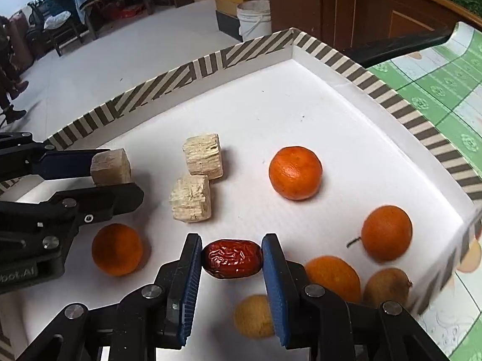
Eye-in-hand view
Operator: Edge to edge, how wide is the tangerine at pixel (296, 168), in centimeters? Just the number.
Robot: 3.1
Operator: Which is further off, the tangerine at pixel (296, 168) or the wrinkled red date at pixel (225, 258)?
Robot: tangerine
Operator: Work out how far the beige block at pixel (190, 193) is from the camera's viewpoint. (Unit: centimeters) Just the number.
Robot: 13.9
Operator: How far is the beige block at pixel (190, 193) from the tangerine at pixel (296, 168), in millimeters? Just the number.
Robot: 59
